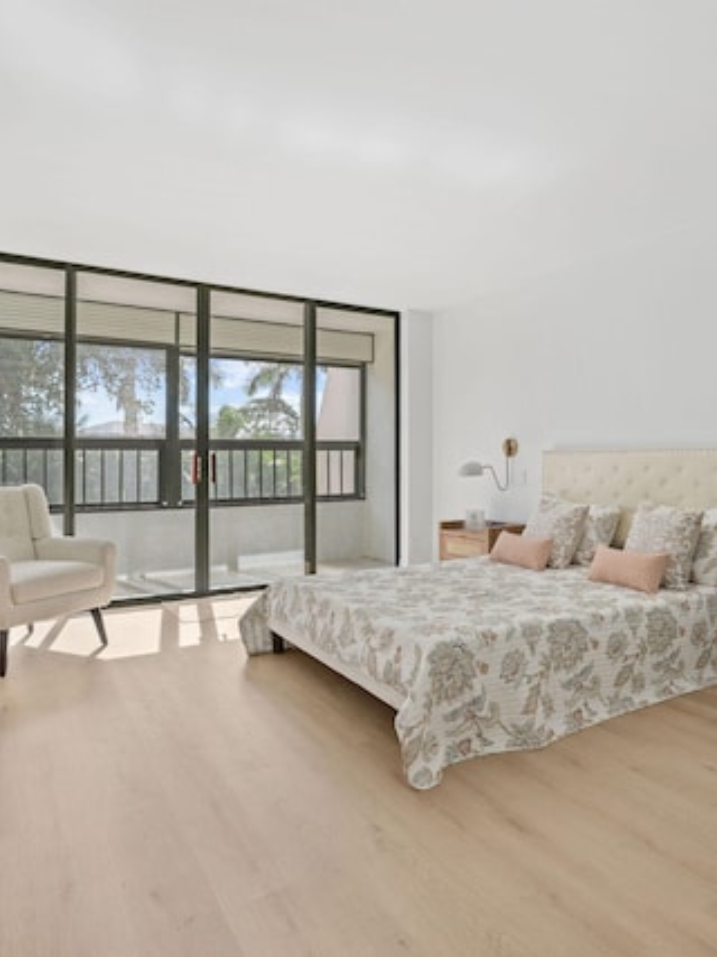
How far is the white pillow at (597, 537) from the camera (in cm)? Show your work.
Edge pixels: (602, 504), (586, 565)
Physical size: about 39.9 cm
Apparent size = sqrt((602 - 586)^2 + (565 - 504)^2) = 63 px
Focal length: about 680 px
Distance from the camera = focal length * physical size / apparent size = 680 * 39.9 / 63 = 430.7 cm
